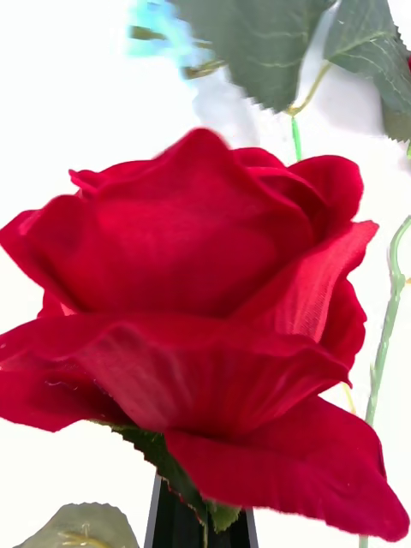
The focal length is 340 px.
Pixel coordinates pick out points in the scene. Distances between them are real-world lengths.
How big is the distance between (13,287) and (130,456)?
4.22 inches

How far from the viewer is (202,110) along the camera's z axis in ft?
0.556

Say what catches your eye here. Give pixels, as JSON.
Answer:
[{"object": "bloom", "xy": [206, 325]}]

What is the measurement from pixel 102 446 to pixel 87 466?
12mm

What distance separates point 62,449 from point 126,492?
0.142 feet

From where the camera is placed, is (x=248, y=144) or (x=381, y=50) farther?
(x=248, y=144)

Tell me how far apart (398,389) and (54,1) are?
288 mm

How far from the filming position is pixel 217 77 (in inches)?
6.67

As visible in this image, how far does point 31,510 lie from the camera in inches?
6.65

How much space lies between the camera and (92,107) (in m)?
0.156

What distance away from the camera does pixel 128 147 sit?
162 mm

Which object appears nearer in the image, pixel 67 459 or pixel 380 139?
pixel 67 459

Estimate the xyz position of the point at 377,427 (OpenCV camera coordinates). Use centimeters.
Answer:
(11.4, 10.2, 21.9)

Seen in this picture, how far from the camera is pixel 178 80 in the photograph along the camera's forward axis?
0.541 feet

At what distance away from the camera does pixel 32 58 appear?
0.148 metres

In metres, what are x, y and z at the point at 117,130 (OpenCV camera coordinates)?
(-0.041, -0.069, 0.160)

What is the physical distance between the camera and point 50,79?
15.1 cm

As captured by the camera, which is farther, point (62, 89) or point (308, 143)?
point (308, 143)
